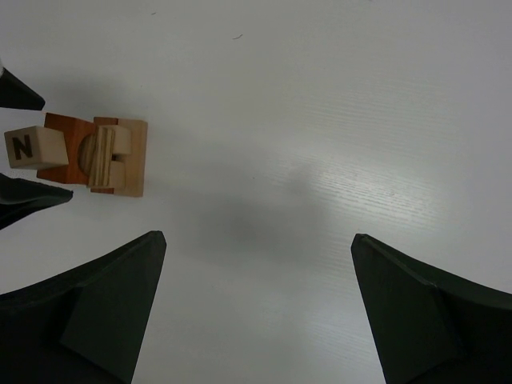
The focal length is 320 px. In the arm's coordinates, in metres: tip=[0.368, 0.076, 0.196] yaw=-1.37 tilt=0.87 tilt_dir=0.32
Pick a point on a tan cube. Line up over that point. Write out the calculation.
Tan cube: pixel (34, 147)
Going straight down, the gripper lands at: (283, 215)
Gap right in the picture ≈ -0.187 m
Gap up in the picture ≈ 0.062 m
Picture right, in the arm's axes = (cos(yaw), sin(yaw)) = (cos(-1.37), sin(-1.37)) = (0.199, -0.980)
Picture up, in the arm's axes = (-sin(yaw), cos(yaw)) = (0.980, 0.199)
Move = gap right · picture right + gap up · picture up = -0.187 · (0.199, -0.980) + 0.062 · (0.980, 0.199) = (0.024, 0.196) m
New position = tip + move = (0.368, 0.076) + (0.024, 0.196) = (0.392, 0.272) m
Distance to move = √(0.024² + 0.196²) = 0.197 m
Lined up before the move (within 0.02 m)? 0.197 ≥ 0.02, so no
